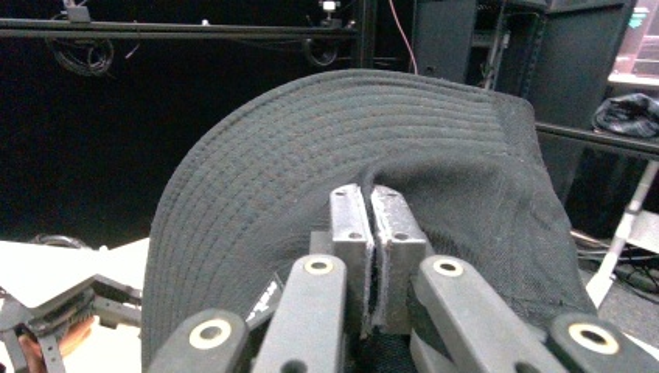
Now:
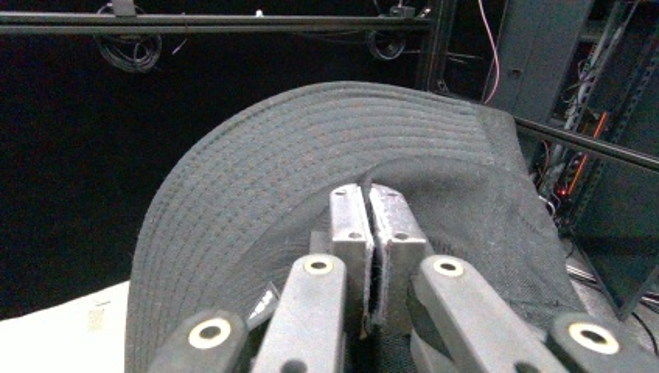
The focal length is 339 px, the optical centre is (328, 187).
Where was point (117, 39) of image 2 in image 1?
[70, 44]
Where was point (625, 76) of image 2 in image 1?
[516, 73]
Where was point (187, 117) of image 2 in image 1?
[141, 119]
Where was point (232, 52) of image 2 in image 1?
[181, 57]
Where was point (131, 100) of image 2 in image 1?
[85, 103]
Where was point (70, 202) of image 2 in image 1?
[22, 207]
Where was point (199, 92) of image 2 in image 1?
[152, 95]
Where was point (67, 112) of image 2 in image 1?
[19, 115]
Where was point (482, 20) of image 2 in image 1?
[398, 29]
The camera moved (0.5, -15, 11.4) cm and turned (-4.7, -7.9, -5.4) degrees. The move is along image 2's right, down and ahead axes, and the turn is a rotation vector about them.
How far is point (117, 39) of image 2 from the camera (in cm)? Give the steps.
Same point in image 1: (70, 44)
Lens distortion: small
Corrected for the turn = (70, 44) rotated by (4.7, 7.9, 5.4) degrees = (143, 3)
Disparity in y = 3 − 39 = -36 px
Pixels from centre = 3 − 187 = -184 px
Depth = (focal length × move down − pixels from centre × move ahead) ÷ disparity = (339 × (-15) − (-184) × 11.4) ÷ (-36) = (-5085 − (-2097.6)) ÷ (-36) = -2987.4 ÷ (-36) = 83.0 cm
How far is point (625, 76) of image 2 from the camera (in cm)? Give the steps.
Same point in image 1: (516, 73)
Lens distortion: small
Corrected for the turn = (516, 73) rotated by (4.7, 7.9, 5.4) degrees = (603, 51)
Disparity in y = 51 − 76 = -25 px
Pixels from centre = 51 − 187 = -136 px
Depth = (focal length × move down − pixels from centre × move ahead) ÷ disparity = (339 × (-15) − (-136) × 11.4) ÷ (-25) = (-5085 − (-1550.4)) ÷ (-25) = -3534.6 ÷ (-25) = 141.4 cm
